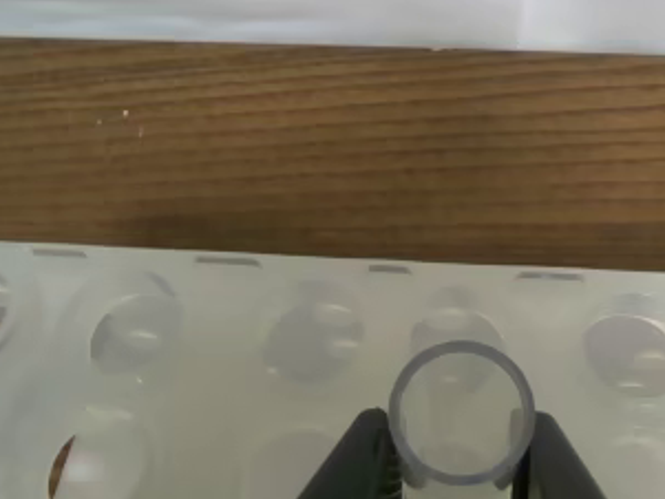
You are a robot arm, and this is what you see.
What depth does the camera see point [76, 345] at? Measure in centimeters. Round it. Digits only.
14

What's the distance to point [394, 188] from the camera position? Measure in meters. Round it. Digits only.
0.25

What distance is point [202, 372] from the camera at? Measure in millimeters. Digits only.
136

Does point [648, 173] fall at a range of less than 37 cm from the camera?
yes

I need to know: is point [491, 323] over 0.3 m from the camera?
no

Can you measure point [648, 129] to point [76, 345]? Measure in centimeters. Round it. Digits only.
21

